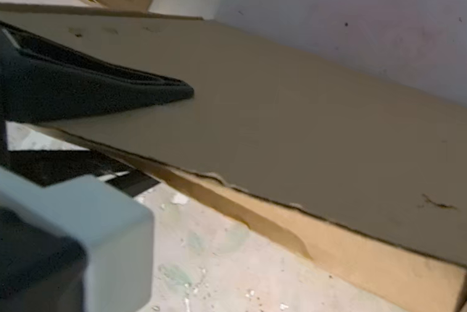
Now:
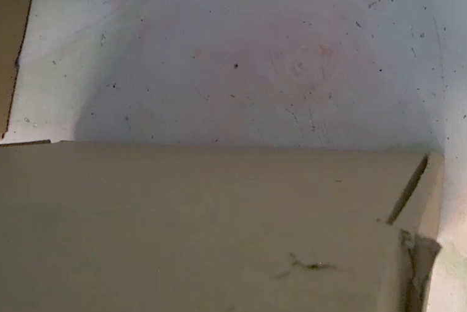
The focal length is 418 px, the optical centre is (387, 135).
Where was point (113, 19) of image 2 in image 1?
out of view
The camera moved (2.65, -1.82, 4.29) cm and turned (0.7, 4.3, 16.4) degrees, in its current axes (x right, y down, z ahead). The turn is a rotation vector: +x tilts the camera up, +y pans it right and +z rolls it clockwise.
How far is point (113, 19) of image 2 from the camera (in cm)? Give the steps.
Same point in image 1: out of view, so can't triangulate
Depth ≈ 32.4 cm
